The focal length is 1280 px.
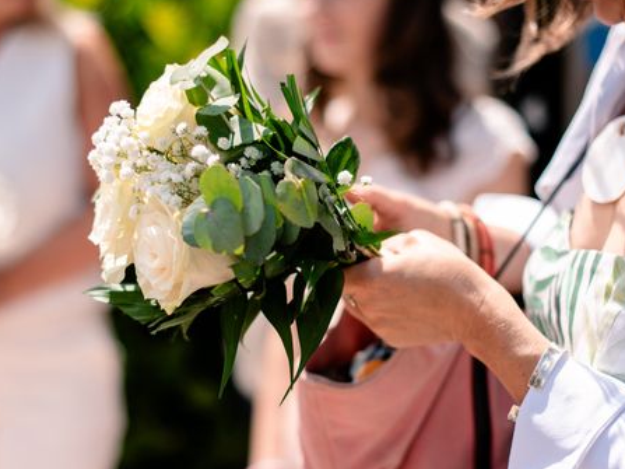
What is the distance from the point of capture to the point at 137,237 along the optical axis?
61.2 inches

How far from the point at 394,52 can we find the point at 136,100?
152cm

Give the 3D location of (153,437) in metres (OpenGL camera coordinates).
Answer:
(-0.56, -0.72, -4.50)

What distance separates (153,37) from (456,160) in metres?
1.76

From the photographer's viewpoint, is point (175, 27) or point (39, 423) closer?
point (39, 423)

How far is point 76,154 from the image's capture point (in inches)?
148

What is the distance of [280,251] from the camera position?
155 centimetres

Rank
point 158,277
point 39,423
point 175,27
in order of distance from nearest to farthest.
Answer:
point 158,277, point 39,423, point 175,27

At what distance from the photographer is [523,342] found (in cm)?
162

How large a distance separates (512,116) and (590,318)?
181cm

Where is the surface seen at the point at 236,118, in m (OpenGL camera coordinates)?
(-0.09, 0.14, -1.57)

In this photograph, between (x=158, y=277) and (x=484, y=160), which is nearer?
(x=158, y=277)

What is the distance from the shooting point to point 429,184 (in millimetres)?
3122

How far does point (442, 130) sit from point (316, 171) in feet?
5.62

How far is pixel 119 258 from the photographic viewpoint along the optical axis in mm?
1600

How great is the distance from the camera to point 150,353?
448 centimetres

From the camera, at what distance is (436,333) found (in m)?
1.69

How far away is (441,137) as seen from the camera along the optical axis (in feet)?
10.6

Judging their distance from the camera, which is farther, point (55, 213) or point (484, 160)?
point (55, 213)

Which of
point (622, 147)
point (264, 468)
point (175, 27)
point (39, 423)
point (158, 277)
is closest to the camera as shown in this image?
point (158, 277)

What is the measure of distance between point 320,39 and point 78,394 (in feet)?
4.29

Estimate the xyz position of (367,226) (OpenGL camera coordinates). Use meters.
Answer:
(0.07, 0.01, -1.66)

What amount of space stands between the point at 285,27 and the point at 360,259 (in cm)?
228
